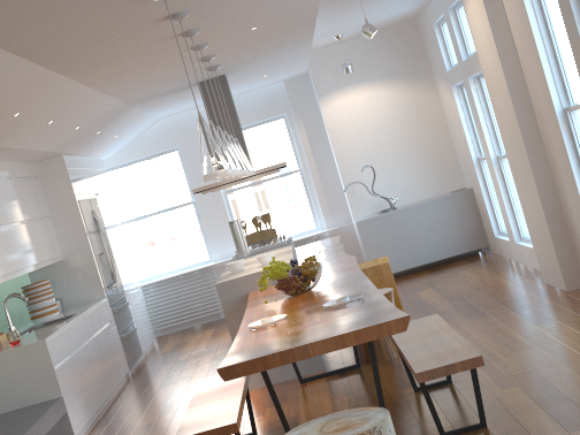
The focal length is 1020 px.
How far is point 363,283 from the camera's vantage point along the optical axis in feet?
20.0

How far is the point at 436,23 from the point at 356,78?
127 cm

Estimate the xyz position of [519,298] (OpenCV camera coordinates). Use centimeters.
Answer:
(178, 64, 819)

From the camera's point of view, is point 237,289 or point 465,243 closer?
point 237,289

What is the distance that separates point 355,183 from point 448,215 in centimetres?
113

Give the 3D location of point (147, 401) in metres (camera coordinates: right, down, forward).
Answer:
(-1.16, 1.51, 8.28)

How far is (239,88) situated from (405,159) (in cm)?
205

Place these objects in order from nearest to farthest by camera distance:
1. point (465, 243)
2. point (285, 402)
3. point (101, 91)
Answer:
point (285, 402)
point (101, 91)
point (465, 243)

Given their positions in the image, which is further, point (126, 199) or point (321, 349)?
point (126, 199)

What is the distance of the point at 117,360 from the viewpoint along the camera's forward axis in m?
9.49

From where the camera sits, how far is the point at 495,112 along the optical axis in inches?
336

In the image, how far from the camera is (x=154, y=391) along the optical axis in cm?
861

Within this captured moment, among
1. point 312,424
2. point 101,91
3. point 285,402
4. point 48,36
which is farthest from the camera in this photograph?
point 101,91

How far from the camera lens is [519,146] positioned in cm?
805

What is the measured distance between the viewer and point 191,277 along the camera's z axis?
484 inches

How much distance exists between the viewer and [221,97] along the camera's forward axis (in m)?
9.64

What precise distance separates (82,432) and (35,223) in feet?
7.36

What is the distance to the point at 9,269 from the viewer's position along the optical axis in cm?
787

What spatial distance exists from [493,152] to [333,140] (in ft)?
7.72

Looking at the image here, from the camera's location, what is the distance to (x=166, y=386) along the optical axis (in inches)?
344

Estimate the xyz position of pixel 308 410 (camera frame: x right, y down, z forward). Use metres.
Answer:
(0.12, 1.21, 6.41)

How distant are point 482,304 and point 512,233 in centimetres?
175
